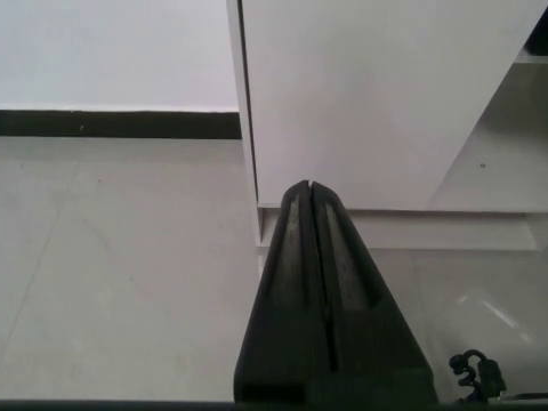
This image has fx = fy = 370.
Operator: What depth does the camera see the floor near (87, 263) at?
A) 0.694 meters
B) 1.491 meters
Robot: A
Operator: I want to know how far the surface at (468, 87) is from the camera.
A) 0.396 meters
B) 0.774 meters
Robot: A
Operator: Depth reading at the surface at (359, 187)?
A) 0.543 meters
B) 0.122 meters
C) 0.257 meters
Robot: A
